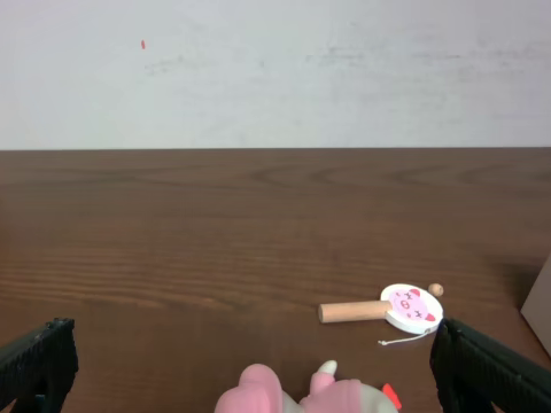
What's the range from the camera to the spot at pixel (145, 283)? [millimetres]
346 mm
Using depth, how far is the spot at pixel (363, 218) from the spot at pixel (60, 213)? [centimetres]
37.1 cm
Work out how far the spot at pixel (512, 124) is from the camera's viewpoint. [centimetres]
59.0 cm
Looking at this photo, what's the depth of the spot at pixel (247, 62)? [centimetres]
54.2 cm
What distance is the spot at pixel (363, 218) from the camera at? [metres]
0.441 m
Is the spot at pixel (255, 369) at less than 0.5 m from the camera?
Yes
